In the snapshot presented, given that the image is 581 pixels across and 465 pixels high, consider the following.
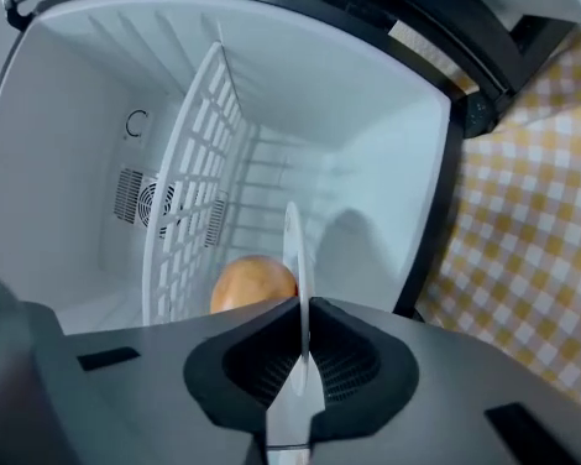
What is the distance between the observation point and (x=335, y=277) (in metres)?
0.204

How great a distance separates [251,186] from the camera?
0.295 metres

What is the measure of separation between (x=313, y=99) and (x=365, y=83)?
60mm

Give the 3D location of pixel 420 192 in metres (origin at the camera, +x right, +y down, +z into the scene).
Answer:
(0.092, -0.027, 0.112)

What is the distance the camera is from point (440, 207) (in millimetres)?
110

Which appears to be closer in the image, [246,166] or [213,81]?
[213,81]

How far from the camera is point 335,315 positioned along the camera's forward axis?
0.090 metres

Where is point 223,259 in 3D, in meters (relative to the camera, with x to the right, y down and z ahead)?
(-0.117, 0.047, 0.320)

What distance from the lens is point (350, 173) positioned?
21.8 centimetres

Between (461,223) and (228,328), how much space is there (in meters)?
0.177

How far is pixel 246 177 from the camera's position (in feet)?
0.953

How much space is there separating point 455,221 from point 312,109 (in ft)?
0.587

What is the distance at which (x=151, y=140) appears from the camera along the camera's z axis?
255 mm

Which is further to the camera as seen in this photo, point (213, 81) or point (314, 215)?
point (314, 215)

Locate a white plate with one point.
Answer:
(291, 249)

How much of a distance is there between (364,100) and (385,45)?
55 mm

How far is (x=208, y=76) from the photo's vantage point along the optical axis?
10.9 centimetres

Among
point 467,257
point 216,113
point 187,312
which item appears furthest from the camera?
point 187,312
